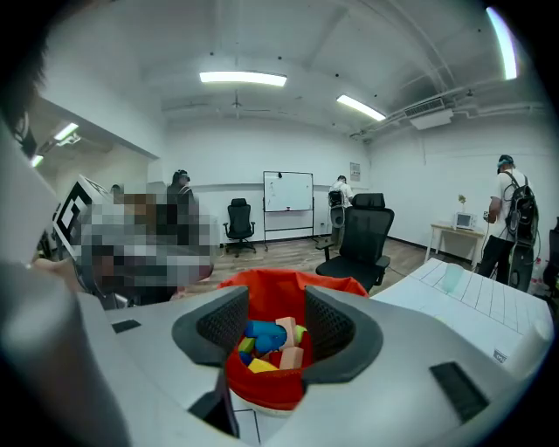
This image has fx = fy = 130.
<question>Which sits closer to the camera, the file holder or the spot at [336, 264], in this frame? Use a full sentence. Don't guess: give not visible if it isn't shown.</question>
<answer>not visible</answer>
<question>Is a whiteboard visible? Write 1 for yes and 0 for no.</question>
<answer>1</answer>
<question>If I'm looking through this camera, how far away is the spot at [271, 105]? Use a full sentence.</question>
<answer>The spot at [271, 105] sits 2.44 metres from the camera.</answer>
